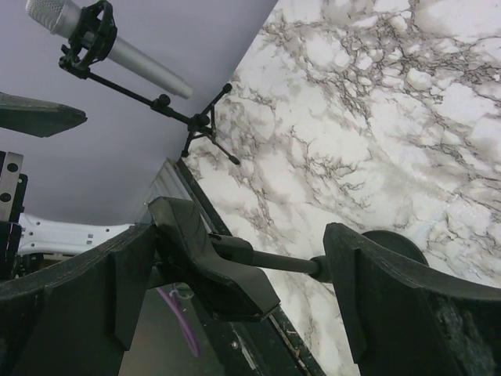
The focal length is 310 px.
> If the gripper was sweeping leftward in the camera view to line up with the silver microphone near (58, 16) and stopped now, which describes its error, stopped short or overshot?
stopped short
> Should a hand pushing the silver microphone near (58, 16) toward the gripper rest on its left side, camera's view?
yes
